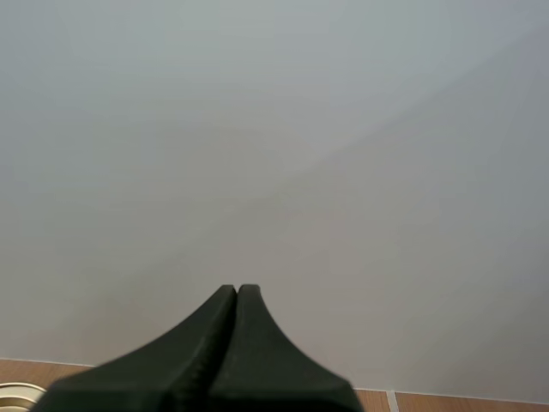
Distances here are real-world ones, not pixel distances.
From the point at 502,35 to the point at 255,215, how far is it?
25.2cm

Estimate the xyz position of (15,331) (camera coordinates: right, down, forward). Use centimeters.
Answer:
(-36.8, 17.2, 46.4)

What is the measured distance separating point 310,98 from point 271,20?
6.6 cm

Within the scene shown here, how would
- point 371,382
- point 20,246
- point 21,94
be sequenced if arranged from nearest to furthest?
point 21,94 → point 20,246 → point 371,382

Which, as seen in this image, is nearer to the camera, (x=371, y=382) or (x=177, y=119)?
(x=177, y=119)

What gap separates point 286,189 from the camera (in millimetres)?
322

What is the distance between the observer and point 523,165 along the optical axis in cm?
29.4

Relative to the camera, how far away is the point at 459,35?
247mm

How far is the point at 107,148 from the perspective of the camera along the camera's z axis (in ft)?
1.027

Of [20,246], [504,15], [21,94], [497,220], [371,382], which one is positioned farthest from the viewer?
[371,382]

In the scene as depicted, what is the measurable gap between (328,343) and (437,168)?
0.855ft

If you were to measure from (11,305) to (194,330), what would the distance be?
501 millimetres

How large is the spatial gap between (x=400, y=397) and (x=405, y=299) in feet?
0.597

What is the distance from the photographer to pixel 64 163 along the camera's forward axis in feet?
1.064

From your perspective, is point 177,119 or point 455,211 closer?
point 177,119

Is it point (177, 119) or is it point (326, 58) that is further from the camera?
point (177, 119)

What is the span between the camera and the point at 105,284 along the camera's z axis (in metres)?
0.405

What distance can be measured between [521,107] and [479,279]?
18.5 centimetres

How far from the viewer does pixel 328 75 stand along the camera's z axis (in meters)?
0.268

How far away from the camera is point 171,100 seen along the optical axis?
286 millimetres

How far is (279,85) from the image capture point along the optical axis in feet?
0.899

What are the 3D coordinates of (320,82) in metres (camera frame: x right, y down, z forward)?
(0.036, -0.104, 0.271)

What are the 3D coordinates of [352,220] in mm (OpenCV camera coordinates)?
(77, 11, 334)
